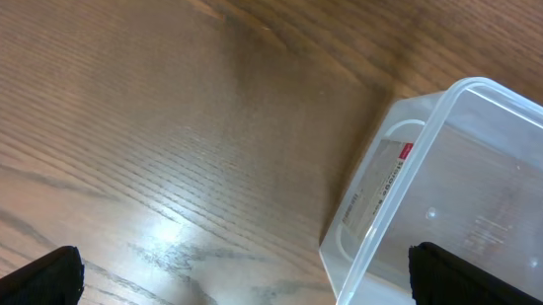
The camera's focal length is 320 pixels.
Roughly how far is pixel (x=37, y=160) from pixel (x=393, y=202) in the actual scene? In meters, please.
~0.290 meters
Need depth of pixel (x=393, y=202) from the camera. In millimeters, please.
~201 millimeters
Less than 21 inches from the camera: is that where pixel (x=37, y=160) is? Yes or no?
Yes
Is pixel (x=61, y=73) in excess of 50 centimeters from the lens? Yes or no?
No
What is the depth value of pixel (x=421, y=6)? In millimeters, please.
~290 millimeters
